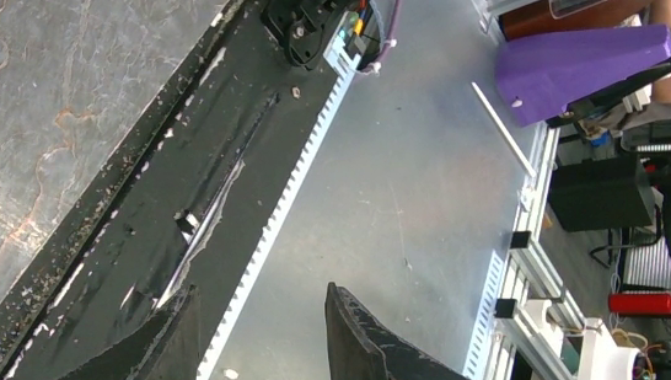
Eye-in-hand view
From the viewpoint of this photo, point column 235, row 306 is 40.0 cm away.
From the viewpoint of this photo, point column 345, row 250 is 51.1 cm away.
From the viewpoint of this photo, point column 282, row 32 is 47.3 cm away.
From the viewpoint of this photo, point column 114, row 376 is 7.9 cm away.
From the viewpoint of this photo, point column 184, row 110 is 39.3 cm away.
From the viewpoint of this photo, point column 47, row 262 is 30.1 cm away.
